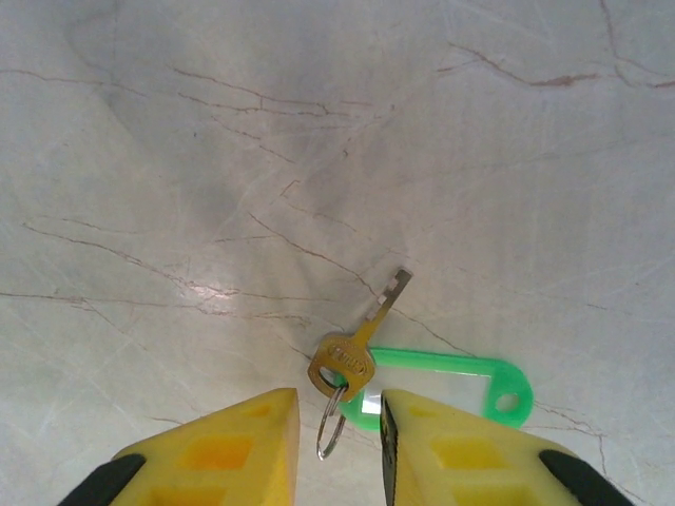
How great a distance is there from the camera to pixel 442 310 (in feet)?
0.317

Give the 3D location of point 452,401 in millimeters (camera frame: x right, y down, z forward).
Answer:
(31, 37, 105)

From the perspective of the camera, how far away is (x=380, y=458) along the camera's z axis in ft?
0.365

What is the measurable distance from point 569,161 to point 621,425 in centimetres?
7.2

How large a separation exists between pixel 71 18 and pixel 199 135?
0.102ft

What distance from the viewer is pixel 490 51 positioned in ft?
0.259

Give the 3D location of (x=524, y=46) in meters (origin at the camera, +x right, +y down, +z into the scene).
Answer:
(0.037, -0.040, 0.079)

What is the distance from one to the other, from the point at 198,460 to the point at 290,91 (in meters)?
0.070

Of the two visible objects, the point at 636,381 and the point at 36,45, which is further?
the point at 636,381

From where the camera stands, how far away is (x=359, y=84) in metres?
0.081

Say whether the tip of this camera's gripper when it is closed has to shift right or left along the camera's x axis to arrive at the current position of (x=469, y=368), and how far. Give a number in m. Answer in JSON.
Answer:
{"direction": "right", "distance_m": 0.032}

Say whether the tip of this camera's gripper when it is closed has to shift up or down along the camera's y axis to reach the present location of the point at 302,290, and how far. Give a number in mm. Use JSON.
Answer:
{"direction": "up", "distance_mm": 27}

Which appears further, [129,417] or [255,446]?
[129,417]

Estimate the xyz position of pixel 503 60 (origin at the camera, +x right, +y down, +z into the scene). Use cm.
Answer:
(3.3, -3.7, 7.9)

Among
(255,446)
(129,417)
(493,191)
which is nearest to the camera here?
(255,446)

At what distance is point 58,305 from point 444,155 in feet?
0.311

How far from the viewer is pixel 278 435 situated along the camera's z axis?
70mm

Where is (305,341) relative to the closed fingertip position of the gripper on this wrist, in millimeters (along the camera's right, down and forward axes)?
(-8, -14, 7)

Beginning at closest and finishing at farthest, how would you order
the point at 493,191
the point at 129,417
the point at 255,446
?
1. the point at 255,446
2. the point at 493,191
3. the point at 129,417

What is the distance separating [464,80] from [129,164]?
7.1 cm

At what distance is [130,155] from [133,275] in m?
0.027

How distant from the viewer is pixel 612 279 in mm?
93

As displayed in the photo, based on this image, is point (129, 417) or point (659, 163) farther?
point (129, 417)

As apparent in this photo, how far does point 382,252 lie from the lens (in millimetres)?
92

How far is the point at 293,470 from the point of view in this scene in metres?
0.089

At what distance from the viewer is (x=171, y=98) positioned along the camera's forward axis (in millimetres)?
82

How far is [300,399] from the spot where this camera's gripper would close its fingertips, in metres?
0.016
